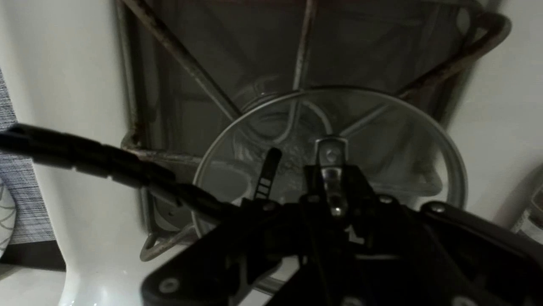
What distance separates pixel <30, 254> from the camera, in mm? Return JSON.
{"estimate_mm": 525}
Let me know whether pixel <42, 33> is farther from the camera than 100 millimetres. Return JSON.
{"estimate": true}
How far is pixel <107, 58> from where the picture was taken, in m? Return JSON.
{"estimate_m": 0.196}
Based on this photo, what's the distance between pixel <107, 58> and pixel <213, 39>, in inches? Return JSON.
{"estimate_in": 2.7}
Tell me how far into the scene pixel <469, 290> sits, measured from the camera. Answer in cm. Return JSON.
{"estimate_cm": 7.2}
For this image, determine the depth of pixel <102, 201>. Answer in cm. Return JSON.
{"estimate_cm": 25.3}
